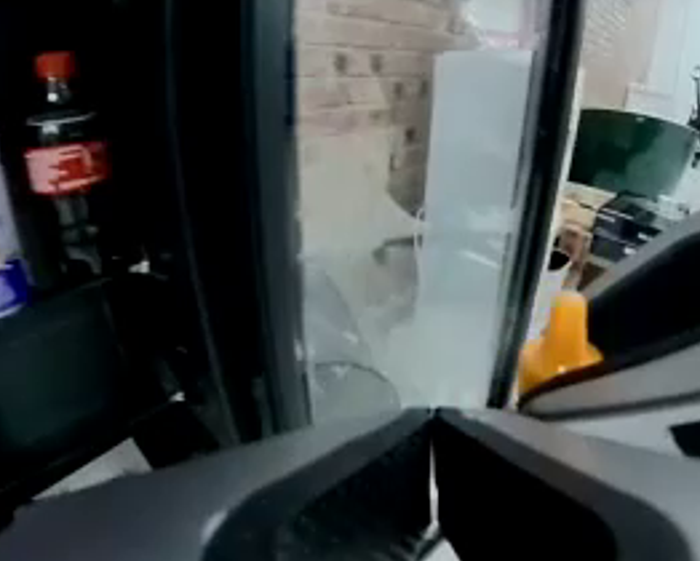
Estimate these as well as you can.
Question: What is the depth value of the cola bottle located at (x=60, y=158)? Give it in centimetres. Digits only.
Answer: 24.0

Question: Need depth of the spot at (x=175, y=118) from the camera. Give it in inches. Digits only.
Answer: 8.3

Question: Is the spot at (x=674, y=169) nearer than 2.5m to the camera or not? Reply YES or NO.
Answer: YES

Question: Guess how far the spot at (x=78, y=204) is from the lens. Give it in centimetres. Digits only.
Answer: 26.3

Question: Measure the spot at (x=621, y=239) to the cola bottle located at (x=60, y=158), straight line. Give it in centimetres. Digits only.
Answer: 139.2

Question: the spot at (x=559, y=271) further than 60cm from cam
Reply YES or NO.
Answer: YES

